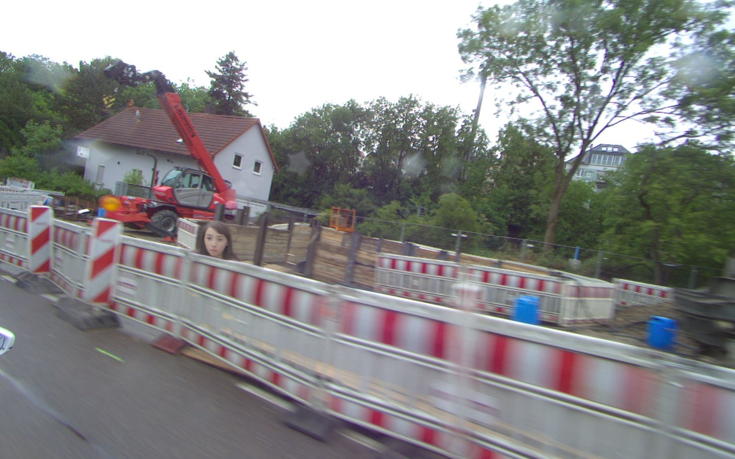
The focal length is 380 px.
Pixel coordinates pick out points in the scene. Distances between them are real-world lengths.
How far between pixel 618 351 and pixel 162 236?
53.2 feet

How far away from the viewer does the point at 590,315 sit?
8874 millimetres

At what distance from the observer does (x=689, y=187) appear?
1685 centimetres

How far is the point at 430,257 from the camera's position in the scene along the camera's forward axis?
18.3 meters

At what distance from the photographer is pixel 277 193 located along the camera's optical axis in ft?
189

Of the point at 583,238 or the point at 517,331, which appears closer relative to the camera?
the point at 517,331

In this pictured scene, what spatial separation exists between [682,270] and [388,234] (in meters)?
16.4

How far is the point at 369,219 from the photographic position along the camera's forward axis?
2693 cm

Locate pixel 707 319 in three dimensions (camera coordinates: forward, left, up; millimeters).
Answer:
(6254, -5598, -1274)

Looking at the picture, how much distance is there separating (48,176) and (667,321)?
34.4 metres

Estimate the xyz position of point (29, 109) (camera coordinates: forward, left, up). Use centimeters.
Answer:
(3627, 3265, 1202)

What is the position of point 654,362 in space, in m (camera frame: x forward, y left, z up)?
(6.49, -4.89, -2.04)

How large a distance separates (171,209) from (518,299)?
606 inches

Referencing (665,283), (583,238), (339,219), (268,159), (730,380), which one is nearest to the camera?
(730,380)

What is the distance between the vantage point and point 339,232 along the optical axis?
2058 cm

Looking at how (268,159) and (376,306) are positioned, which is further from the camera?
(268,159)

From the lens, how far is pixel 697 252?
1677 centimetres

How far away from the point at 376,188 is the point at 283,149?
53.1 feet

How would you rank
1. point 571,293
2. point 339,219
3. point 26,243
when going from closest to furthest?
point 26,243 < point 571,293 < point 339,219

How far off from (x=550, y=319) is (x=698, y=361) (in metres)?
2.57

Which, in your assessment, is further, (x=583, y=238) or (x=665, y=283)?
(x=583, y=238)

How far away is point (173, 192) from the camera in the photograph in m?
16.3

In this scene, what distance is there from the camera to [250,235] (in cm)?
1091
